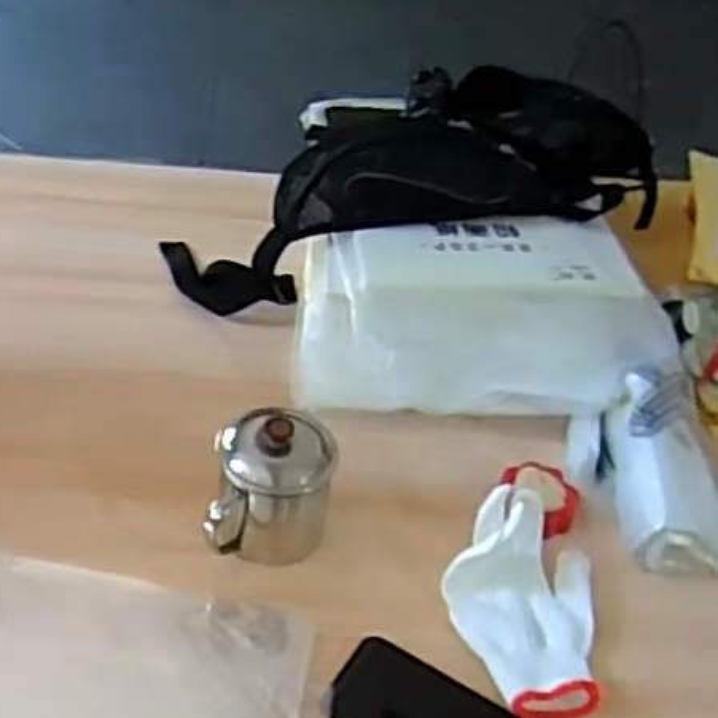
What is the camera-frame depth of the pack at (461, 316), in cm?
93.1
